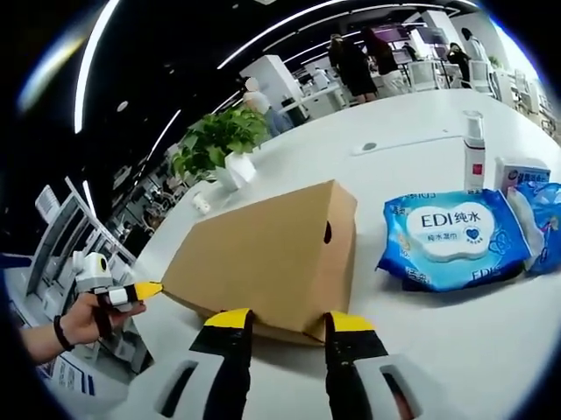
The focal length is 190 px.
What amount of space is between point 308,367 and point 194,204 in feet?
2.21

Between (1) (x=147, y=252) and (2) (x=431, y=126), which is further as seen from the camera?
(1) (x=147, y=252)

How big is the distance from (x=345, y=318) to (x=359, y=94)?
2840mm

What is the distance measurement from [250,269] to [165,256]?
0.69 metres

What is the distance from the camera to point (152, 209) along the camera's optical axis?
4.69 metres

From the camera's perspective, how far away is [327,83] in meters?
3.83

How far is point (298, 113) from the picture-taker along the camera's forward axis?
12.561ft

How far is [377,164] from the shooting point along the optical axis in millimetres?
331

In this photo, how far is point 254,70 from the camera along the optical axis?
3848 mm

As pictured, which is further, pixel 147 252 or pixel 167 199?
pixel 167 199

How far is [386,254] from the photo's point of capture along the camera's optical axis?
0.499ft

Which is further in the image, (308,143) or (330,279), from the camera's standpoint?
(308,143)

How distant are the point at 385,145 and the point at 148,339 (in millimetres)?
776

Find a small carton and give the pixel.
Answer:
[517,171]

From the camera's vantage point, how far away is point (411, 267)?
5.33 inches

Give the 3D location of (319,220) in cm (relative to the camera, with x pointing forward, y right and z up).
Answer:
(14.8, 2.5, 0.3)

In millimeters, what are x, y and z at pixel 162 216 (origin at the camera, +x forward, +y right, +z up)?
(4816, -3911, 272)

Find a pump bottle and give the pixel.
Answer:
[474, 153]

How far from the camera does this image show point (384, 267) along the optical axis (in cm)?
15.2
